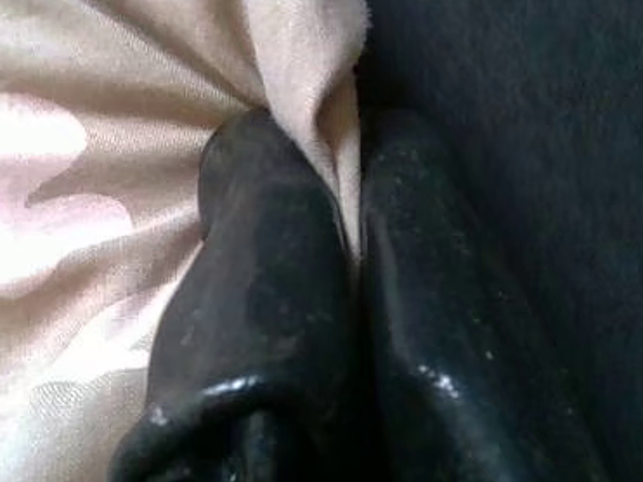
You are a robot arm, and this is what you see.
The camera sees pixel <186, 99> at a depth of 8.8 centimeters.
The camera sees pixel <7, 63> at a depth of 8.7 centimeters.
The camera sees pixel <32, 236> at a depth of 9.2 centimeters.
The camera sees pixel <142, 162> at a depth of 9.0 centimeters.
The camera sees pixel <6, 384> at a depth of 9.1 centimeters.
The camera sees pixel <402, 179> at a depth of 6.7 centimeters.
